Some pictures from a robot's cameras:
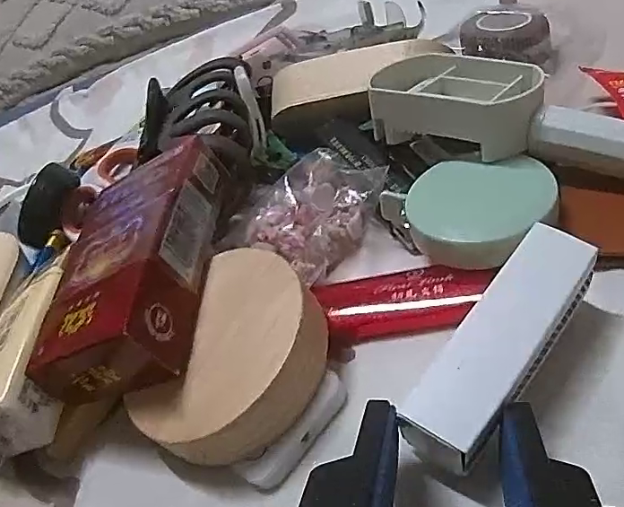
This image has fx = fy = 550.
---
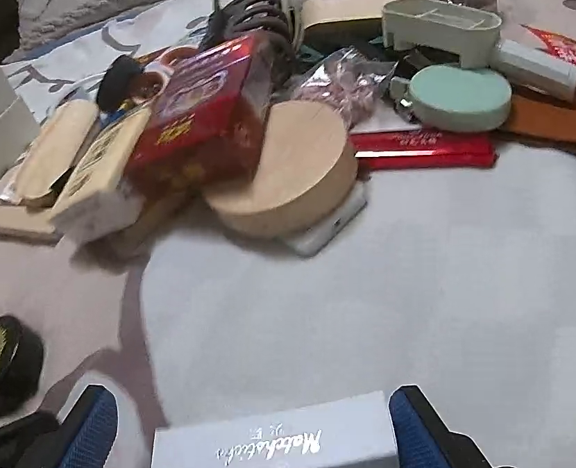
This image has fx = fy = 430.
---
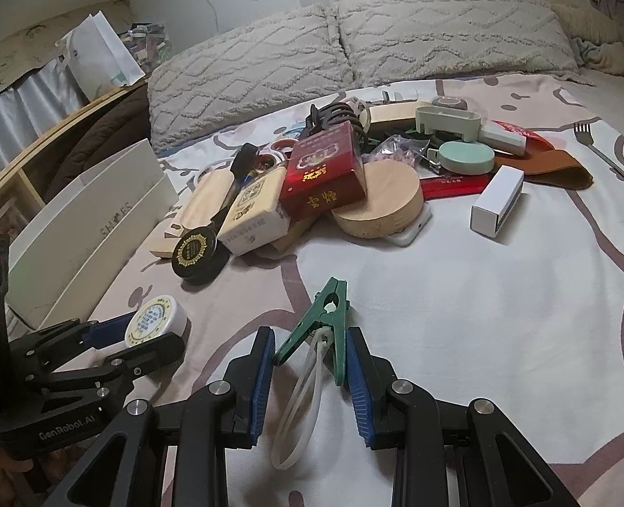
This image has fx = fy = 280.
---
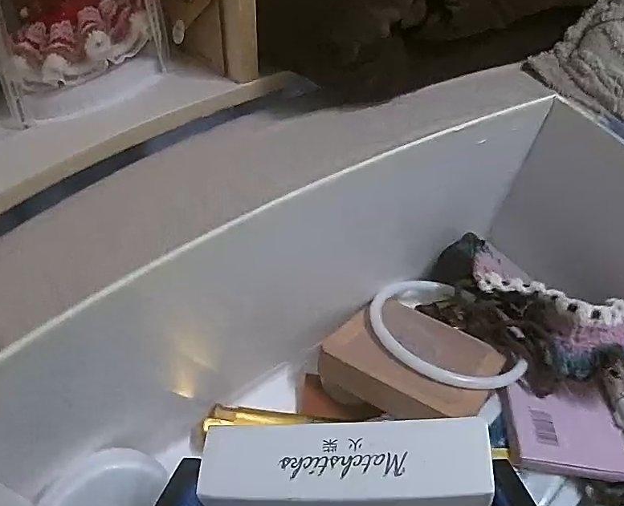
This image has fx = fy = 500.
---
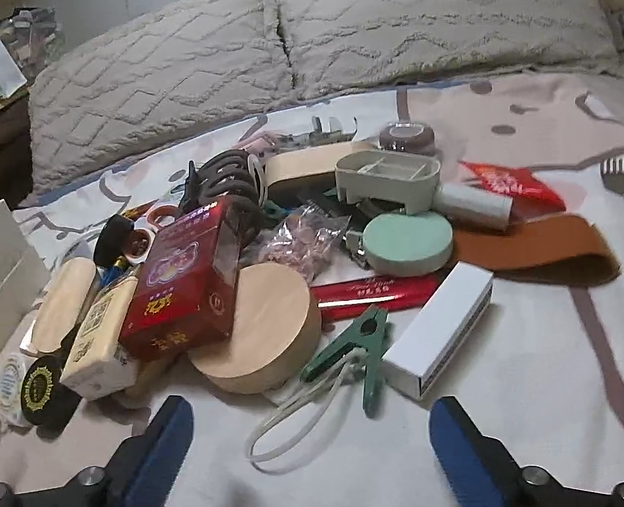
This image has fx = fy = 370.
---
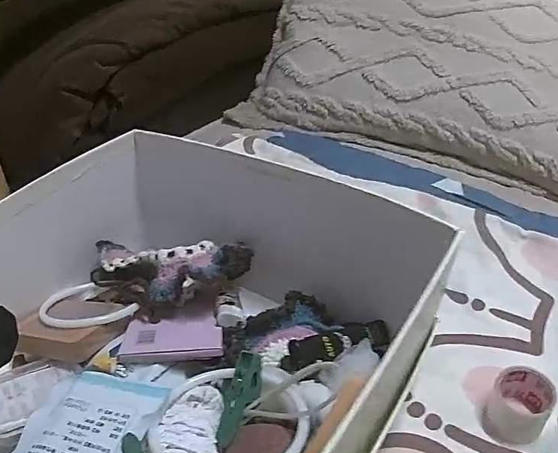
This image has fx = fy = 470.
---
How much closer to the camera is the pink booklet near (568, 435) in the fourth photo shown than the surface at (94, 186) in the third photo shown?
7.4 centimeters
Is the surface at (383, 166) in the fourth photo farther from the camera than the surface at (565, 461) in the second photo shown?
Yes
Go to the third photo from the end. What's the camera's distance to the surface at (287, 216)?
~15.8 centimeters
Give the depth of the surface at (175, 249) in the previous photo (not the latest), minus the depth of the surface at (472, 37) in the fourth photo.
-26.2 centimeters
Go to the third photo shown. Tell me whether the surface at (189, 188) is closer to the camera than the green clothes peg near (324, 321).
No
